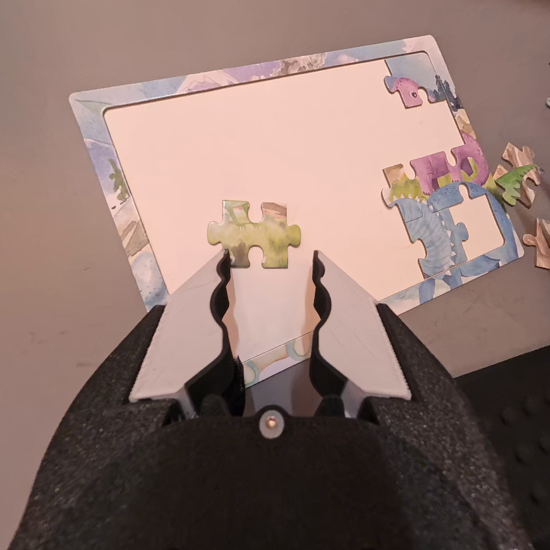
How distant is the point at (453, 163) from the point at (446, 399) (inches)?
approximately 8.7 inches

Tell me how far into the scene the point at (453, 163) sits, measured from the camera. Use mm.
approximately 200 millimetres

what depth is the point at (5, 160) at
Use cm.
approximately 13.8 centimetres

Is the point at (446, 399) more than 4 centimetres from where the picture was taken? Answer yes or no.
yes

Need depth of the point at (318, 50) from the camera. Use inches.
approximately 7.4 inches

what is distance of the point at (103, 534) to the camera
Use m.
approximately 0.038 metres

